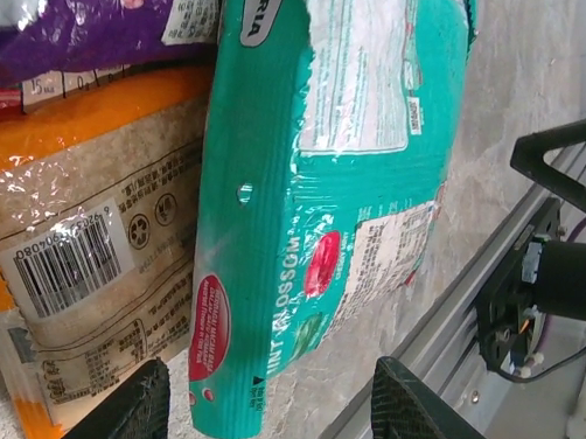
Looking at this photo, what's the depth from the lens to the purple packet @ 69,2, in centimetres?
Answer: ~6.5 cm.
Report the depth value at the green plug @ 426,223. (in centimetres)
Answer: Green plug not visible.
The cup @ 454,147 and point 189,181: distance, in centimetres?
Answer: Cup not found.
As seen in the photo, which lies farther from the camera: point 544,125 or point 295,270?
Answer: Point 544,125.
